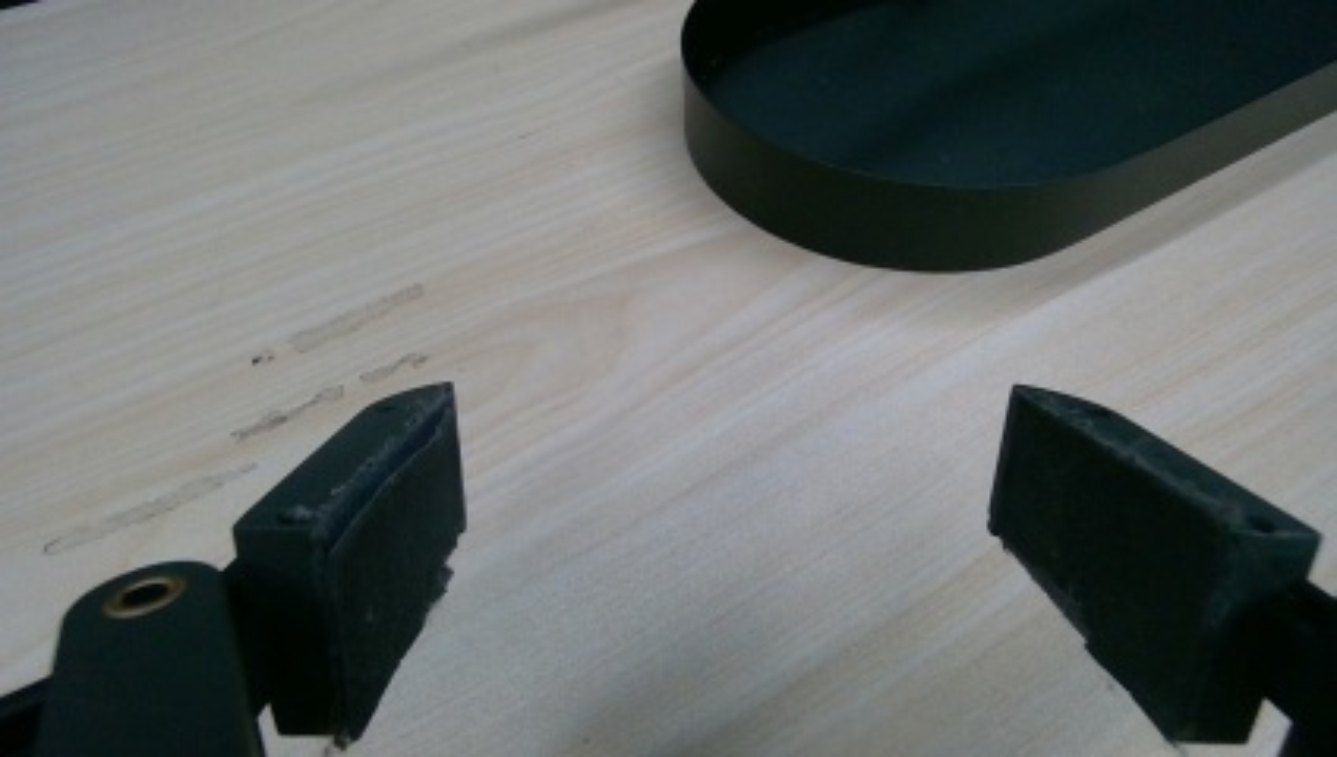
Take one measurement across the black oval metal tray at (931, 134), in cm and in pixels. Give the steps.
Physical size ≈ 19.1 cm
Opposite edges: (688, 135), (1284, 135)
Size in pixels = 1284 − 688 = 596 px
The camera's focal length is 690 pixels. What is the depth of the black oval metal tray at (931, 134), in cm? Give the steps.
Depth = focal length × physical size / size in pixels = 690 × 19.1 / 596 = 22.1 cm
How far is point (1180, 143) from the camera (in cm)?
18.9
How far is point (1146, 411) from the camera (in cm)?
16.8
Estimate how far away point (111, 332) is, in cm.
20.6
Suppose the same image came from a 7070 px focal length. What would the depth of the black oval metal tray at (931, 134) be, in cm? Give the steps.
Depth = focal length × physical size / size in pixels = 7070 × 19.1 / 596 = 226.6 cm
